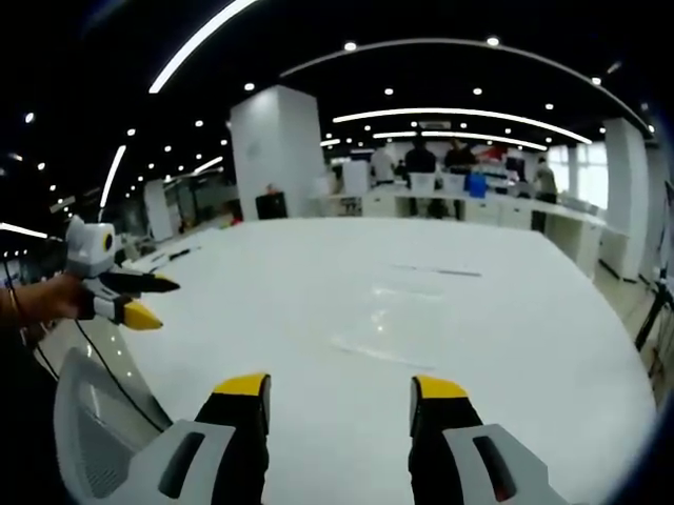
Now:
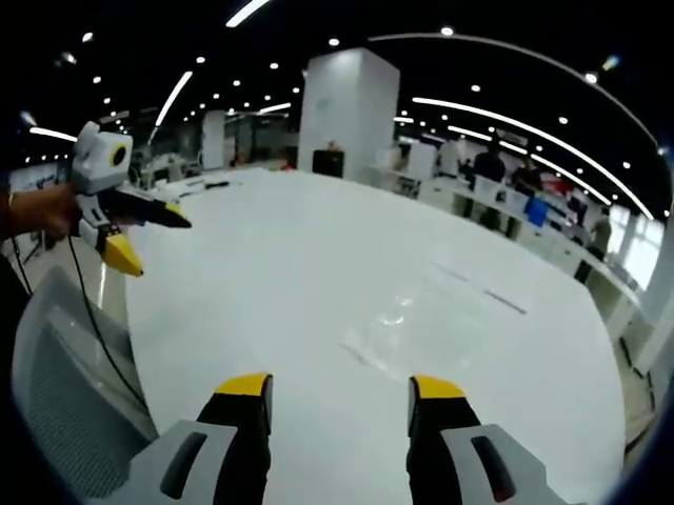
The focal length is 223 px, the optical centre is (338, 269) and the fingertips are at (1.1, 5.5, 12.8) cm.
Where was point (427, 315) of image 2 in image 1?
[397, 306]
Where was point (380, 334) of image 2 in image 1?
[361, 331]
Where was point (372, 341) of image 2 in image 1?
[357, 338]
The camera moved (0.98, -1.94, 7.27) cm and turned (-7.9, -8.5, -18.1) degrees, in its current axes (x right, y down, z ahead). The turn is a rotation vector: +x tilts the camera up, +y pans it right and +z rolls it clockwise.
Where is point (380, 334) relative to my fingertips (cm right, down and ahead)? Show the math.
Match in image 1: (361, 331)
Lens distortion: small
Without the rotation = (361, 331) rotated by (7.9, 8.5, 18.1) degrees = (378, 309)
Shift in y = 309 - 334 = -25 px
Pixels from centre = 309 - 269 = 40 px
Depth = (focal length * move down - pixels from centre * move ahead) / shift = (223 * (-1.94) - 40 * 7.27) / (-25) = (-432.62 - 290.8) / (-25) = -723.42 / (-25) = 28.9 cm
Right of the camera ≈ 5.7 cm
Down from the camera ≈ 8.8 cm
Offset = (right, down, depth) - fingertips = (5.7, 8.8, 28.9) - (1.1, 5.5, 12.8) = (4.6, 3.3, 16.1) cm
Between the fingers? no
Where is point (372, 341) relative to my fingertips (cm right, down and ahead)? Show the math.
Match in image 1: (357, 338)
Lens distortion: small
Without the rotation = (357, 338) rotated by (7.9, 8.5, 18.1) degrees = (372, 314)
Shift in y = 314 - 341 = -27 px
Pixels from centre = 314 - 269 = 45 px
Depth = (focal length * move down - pixels from centre * move ahead) / shift = (223 * (-1.94) - 45 * 7.27) / (-27) = (-432.62 - 327.15) / (-27) = -759.77 / (-27) = 28.1 cm
Right of the camera ≈ 4.5 cm
Down from the camera ≈ 9.6 cm
Offset = (right, down, depth) - fingertips = (4.5, 9.6, 28.1) - (1.1, 5.5, 12.8) = (3.4, 4.1, 15.3) cm
Between the fingers? no
